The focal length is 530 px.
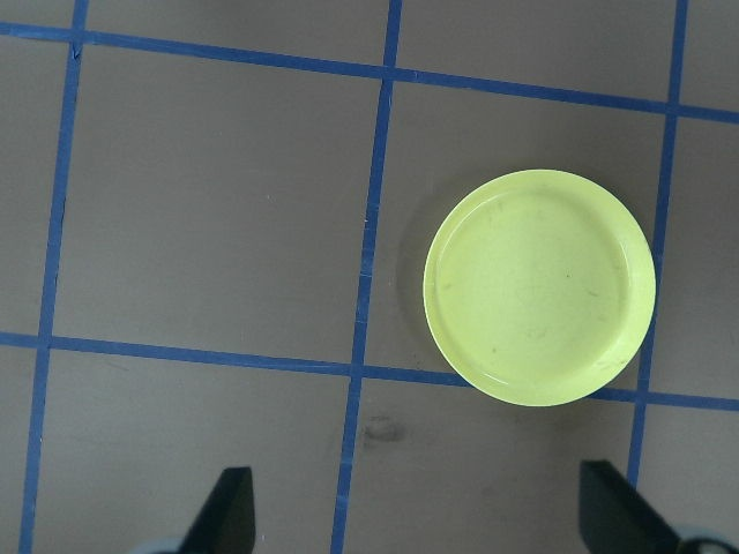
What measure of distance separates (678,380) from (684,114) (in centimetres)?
21.8

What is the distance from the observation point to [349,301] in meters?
0.424

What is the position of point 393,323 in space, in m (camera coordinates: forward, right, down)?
(0.426, 0.015, 0.038)

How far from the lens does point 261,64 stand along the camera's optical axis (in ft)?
1.359

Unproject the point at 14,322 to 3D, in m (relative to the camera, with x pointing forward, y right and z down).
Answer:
(0.410, -0.277, 0.036)

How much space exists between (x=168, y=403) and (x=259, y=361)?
0.256 ft

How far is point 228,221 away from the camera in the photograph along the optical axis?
417 millimetres

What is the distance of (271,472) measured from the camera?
1.393 ft

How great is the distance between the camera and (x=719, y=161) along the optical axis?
17.21 inches

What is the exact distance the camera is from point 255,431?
42.3 centimetres

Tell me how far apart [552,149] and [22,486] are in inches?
19.51

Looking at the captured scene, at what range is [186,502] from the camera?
422mm

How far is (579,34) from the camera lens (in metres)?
0.427

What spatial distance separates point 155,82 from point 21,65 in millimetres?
101

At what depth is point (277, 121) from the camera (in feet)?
1.366

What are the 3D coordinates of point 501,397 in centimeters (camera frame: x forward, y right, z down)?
(41.6, 9.9, 9.5)

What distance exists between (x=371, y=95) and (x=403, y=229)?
108mm

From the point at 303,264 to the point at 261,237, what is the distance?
39mm
